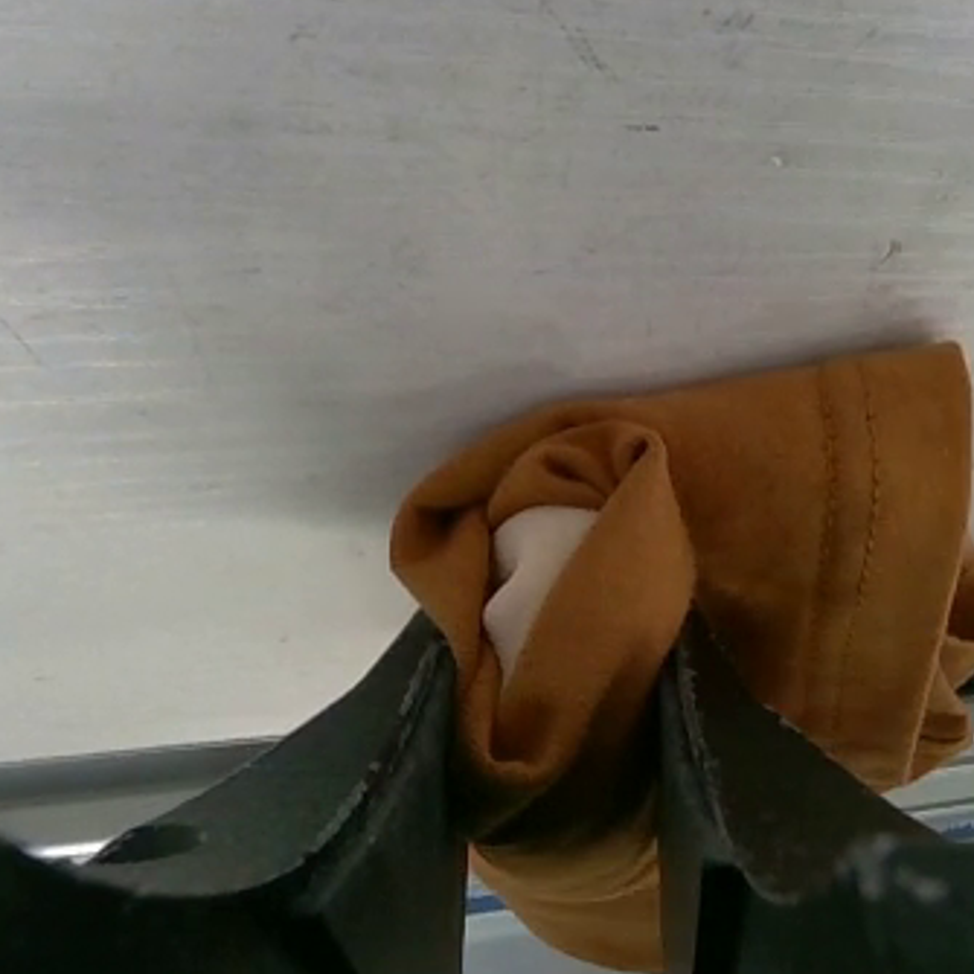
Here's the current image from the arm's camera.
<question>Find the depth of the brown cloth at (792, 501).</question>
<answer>approx. 13.9 cm</answer>
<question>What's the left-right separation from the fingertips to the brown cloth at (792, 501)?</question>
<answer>right: 2.6 cm</answer>
